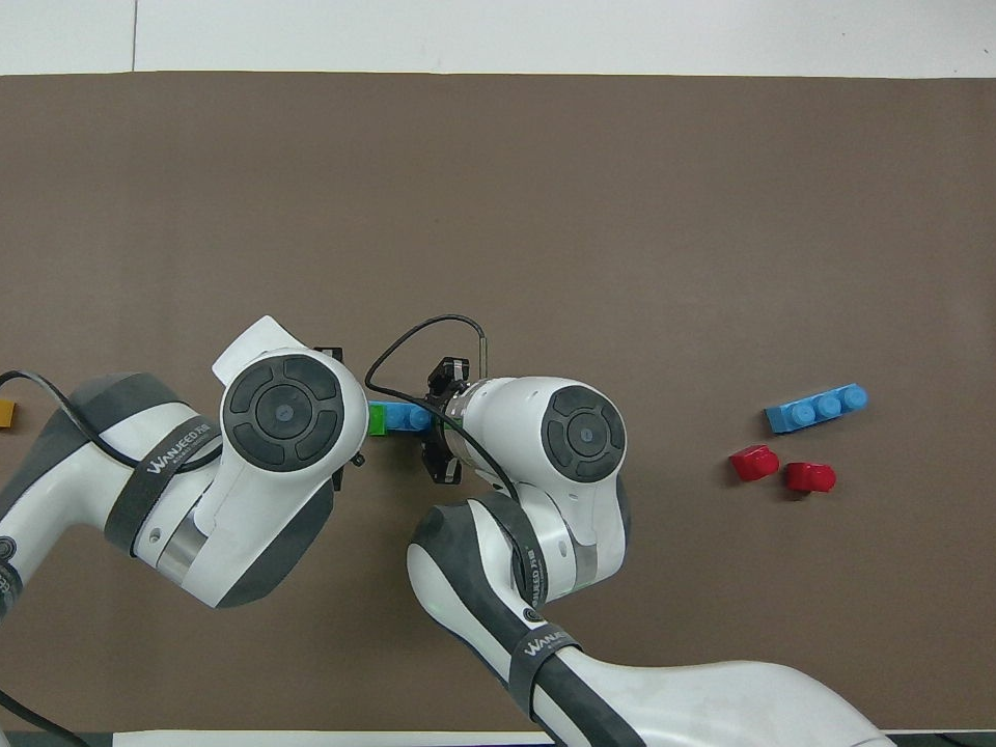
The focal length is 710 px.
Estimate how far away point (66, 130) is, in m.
0.888
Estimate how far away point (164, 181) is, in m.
0.883
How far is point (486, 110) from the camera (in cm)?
89.2
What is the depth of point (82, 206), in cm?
88.1
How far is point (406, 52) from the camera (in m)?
0.910
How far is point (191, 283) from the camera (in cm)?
87.5
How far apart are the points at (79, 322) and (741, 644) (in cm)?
87.0
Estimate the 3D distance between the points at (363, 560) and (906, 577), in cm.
63.6
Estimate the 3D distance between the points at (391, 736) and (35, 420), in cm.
55.8
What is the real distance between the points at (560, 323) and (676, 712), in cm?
53.1
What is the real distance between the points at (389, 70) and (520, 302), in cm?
33.9
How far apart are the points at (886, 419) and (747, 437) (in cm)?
16.8
